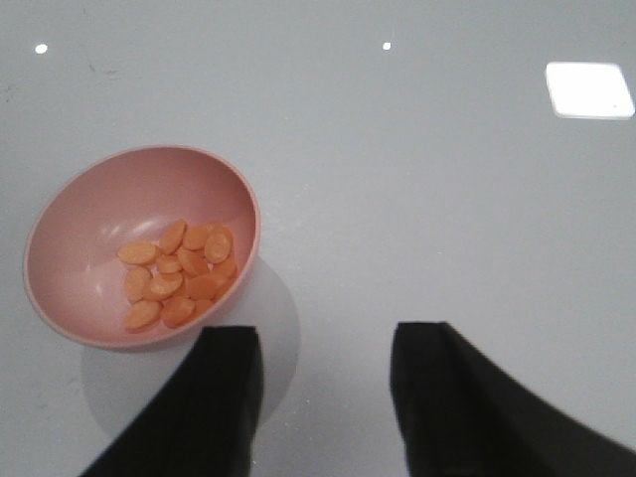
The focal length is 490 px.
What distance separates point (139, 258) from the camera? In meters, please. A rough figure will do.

roughly 0.32 m

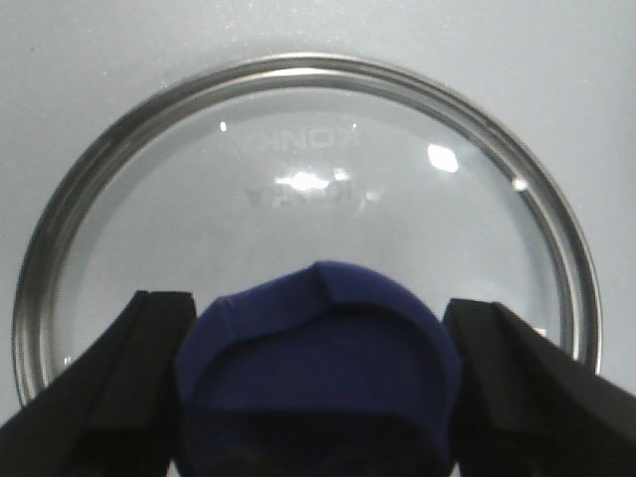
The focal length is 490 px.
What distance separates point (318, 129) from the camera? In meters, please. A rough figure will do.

roughly 0.16 m

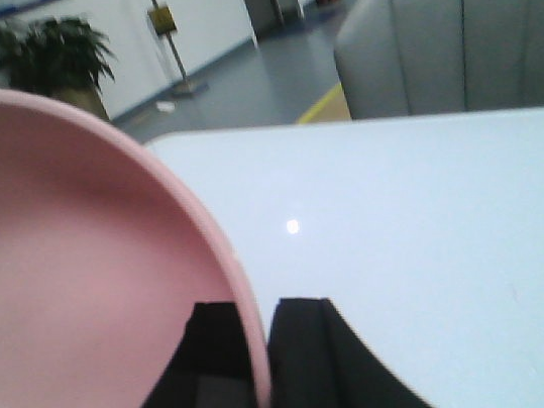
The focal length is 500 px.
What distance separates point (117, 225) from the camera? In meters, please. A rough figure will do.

roughly 0.15 m

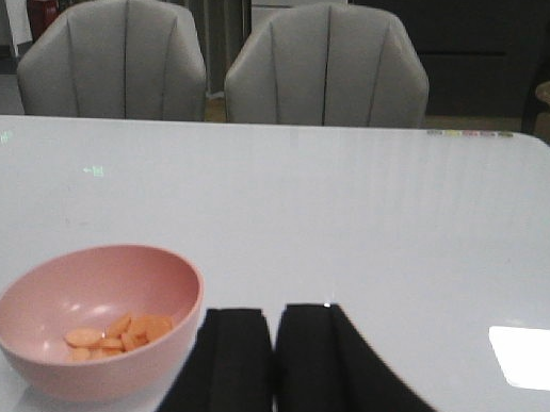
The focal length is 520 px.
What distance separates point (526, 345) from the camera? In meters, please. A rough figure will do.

roughly 0.40 m

